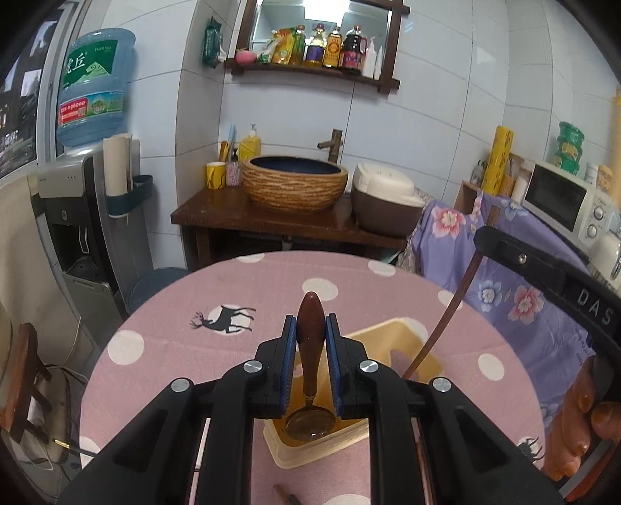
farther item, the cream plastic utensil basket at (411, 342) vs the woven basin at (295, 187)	woven basin
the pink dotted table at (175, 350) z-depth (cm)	29.6
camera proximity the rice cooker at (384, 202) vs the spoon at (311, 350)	spoon
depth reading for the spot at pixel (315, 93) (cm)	86.4
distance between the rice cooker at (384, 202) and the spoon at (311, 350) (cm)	61.0
